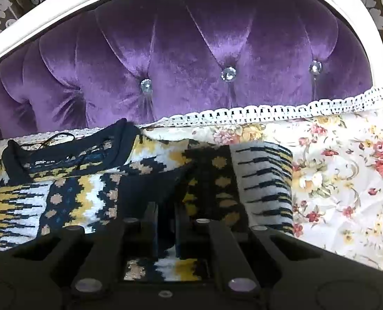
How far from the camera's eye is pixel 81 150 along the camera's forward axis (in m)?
0.27

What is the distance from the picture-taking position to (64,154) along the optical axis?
0.28 meters

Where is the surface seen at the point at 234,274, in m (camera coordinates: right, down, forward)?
(0.012, 0.031, 0.062)

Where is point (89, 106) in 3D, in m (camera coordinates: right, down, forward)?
(-0.124, -0.060, 0.298)

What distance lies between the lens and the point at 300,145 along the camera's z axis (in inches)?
9.34

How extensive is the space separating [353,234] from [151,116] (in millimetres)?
238

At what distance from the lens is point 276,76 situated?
257 mm

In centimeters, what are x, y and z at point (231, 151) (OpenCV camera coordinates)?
(3.4, -0.3, 22.0)

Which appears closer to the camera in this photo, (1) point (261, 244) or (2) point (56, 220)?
(1) point (261, 244)

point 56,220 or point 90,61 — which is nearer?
point 56,220

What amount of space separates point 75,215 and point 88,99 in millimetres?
157

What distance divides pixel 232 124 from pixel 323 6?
0.562 ft

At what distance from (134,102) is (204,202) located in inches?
6.22

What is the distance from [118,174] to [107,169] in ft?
0.06

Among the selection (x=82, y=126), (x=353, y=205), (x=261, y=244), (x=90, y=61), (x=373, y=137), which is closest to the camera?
(x=261, y=244)

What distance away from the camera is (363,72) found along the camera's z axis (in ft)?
0.83

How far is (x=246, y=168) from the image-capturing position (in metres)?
0.20

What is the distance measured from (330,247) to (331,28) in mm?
221

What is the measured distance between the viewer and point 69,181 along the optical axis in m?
0.23

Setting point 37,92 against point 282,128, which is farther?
point 37,92

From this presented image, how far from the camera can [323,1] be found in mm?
224

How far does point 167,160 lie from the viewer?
0.23m

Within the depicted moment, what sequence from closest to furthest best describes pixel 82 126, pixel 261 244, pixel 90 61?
1. pixel 261 244
2. pixel 90 61
3. pixel 82 126
